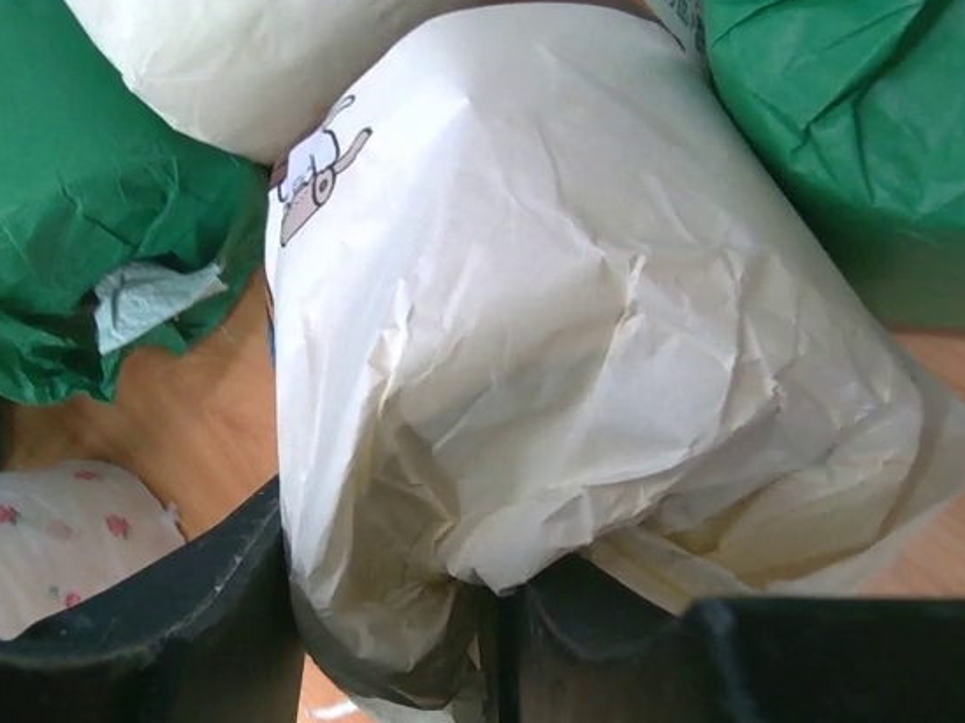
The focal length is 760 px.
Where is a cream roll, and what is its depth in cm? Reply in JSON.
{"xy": [568, 329], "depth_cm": 9.2}
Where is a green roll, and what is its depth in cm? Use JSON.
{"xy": [39, 189], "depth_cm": 19.3}
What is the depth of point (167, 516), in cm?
29.7
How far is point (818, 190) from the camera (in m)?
0.11
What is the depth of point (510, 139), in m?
0.10
